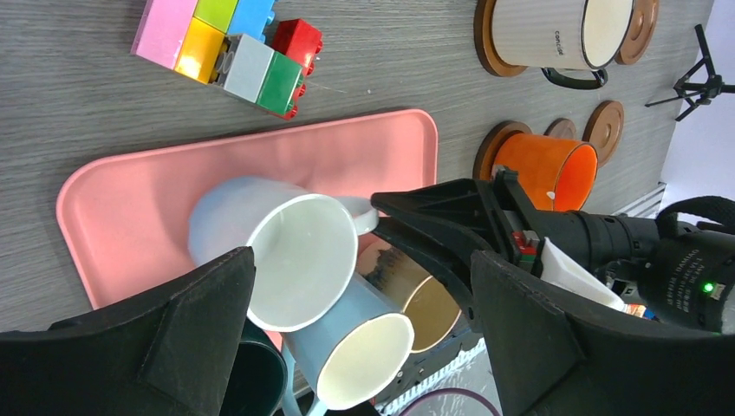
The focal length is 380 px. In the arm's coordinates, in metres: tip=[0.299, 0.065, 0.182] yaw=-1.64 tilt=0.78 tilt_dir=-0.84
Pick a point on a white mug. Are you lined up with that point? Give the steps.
White mug: at (560, 34)
Spot straight below the gripper: (276, 199)
Offset right in the image ~ 0.259 m
Offset up in the image ~ 0.103 m
Image right, in the arm's axes = (cos(yaw), sin(yaw)) = (cos(-1.64), sin(-1.64)) = (-0.069, -0.998)
Image up, in the arm's axes = (-sin(yaw), cos(yaw)) = (0.998, -0.069)
Move = offset right * image right + offset up * image up = 0.259 * (-0.069, -0.998) + 0.103 * (0.998, -0.069) = (0.085, -0.266) m
Goal = tip + move = (0.299, 0.065) + (0.085, -0.266) = (0.384, -0.201) m
Distance to move = sqrt(0.085**2 + (-0.266)**2) = 0.279 m
Lined up (within 0.02 m)? 0.279 >= 0.02, so no
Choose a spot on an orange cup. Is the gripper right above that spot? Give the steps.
Orange cup: at (555, 162)
Spot straight below the gripper: (276, 199)
Offset right in the image ~ 0.299 m
Offset up in the image ~ -0.014 m, ignoring height (the point only appears above the landing spot because of the viewpoint)
Image right, in the arm's axes = (cos(yaw), sin(yaw)) = (cos(-1.64), sin(-1.64)) = (-0.069, -0.998)
Image up, in the arm's axes = (-sin(yaw), cos(yaw)) = (0.998, -0.069)
Move = offset right * image right + offset up * image up = 0.299 * (-0.069, -0.998) + (-0.014) * (0.998, -0.069) = (-0.035, -0.297) m
Goal = tip + move = (0.299, 0.065) + (-0.035, -0.297) = (0.264, -0.232) m
Distance to move = sqrt((-0.035)**2 + (-0.297)**2) = 0.299 m
Lined up (within 0.02 m)? 0.299 >= 0.02, so no
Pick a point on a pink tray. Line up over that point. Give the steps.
Pink tray: at (128, 197)
Spot straight below the gripper: (276, 199)
Offset right in the image ~ -0.071 m
Offset up in the image ~ -0.006 m
Image right, in the arm's axes = (cos(yaw), sin(yaw)) = (cos(-1.64), sin(-1.64)) = (-0.069, -0.998)
Image up, in the arm's axes = (-sin(yaw), cos(yaw)) = (0.998, -0.069)
Move = offset right * image right + offset up * image up = -0.071 * (-0.069, -0.998) + (-0.006) * (0.998, -0.069) = (-0.001, 0.071) m
Goal = tip + move = (0.299, 0.065) + (-0.001, 0.071) = (0.298, 0.136) m
Distance to move = sqrt((-0.001)**2 + 0.071**2) = 0.071 m
Lined up to begin with (within 0.02 m)? 0.071 >= 0.02, so no
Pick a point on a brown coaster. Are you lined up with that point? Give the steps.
Brown coaster: at (506, 129)
Spot straight below the gripper: (276, 199)
Offset right in the image ~ 0.314 m
Offset up in the image ~ 0.010 m
Image right, in the arm's axes = (cos(yaw), sin(yaw)) = (cos(-1.64), sin(-1.64)) = (-0.069, -0.998)
Image up, in the arm's axes = (-sin(yaw), cos(yaw)) = (0.998, -0.069)
Move = offset right * image right + offset up * image up = 0.314 * (-0.069, -0.998) + 0.010 * (0.998, -0.069) = (-0.012, -0.314) m
Goal = tip + move = (0.299, 0.065) + (-0.012, -0.314) = (0.287, -0.249) m
Distance to move = sqrt((-0.012)**2 + (-0.314)**2) = 0.314 m
Lined up (within 0.02 m)? 0.314 >= 0.02, so no
